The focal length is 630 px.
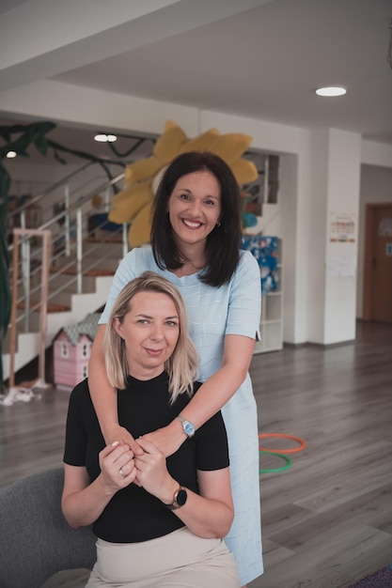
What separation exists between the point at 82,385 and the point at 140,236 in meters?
3.14

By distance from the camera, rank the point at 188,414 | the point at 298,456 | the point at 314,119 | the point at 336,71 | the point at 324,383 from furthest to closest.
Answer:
the point at 314,119 > the point at 324,383 > the point at 336,71 > the point at 298,456 > the point at 188,414

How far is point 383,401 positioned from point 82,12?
3.74 metres

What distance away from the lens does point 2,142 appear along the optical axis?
6.29 m

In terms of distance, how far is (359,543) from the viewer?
275 cm

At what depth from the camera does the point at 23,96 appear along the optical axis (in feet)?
16.2

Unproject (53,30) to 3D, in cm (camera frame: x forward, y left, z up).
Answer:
(312, 70, 130)

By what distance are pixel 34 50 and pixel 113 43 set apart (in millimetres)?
524

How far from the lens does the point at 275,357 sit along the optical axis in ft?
23.0

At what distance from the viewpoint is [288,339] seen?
25.3ft

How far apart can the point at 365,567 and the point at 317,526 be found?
392 millimetres

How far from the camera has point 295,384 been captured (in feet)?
18.7

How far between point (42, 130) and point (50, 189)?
120 cm

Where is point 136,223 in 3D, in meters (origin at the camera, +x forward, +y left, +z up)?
(4.62, 0.43, 0.52)

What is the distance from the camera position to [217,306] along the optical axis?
1597 millimetres

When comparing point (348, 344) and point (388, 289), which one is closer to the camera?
point (348, 344)

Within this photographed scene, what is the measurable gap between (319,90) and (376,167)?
4.64m

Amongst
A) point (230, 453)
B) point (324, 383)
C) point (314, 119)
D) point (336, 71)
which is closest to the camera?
point (230, 453)

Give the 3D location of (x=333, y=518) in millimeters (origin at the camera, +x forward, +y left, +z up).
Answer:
(2998, -649, -1065)

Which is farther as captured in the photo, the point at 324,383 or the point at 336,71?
the point at 324,383

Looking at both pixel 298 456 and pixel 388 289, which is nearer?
pixel 298 456

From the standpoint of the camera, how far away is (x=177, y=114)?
609 cm

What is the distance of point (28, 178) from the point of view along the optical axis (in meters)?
11.0
